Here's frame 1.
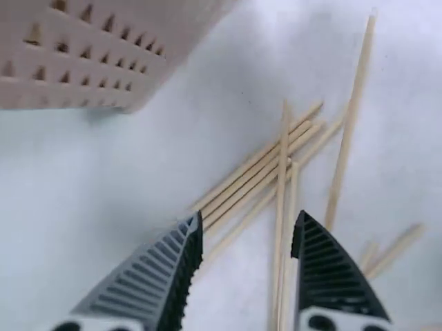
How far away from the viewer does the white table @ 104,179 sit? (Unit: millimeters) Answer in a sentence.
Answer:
The camera is 230 millimeters from the white table @ 104,179.
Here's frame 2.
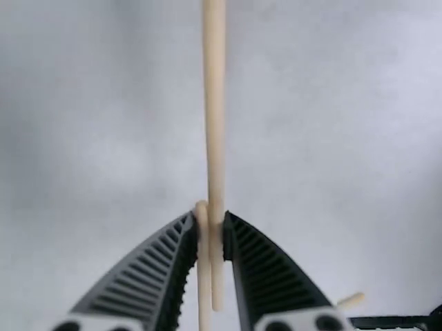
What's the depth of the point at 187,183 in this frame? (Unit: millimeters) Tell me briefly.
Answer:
Somewhere near 172 millimeters.
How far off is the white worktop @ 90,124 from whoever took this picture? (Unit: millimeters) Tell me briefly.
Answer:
About 150 millimeters.
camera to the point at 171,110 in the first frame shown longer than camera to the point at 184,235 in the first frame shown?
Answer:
Yes
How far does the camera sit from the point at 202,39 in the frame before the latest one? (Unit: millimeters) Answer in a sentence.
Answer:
Its depth is about 199 millimeters.
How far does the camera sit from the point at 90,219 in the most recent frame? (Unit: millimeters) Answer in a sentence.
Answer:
I'd estimate 184 millimeters.
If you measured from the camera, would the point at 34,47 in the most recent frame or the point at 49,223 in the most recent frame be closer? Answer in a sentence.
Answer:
The point at 34,47 in the most recent frame is nearer.
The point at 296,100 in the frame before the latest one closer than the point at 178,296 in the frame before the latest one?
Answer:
No
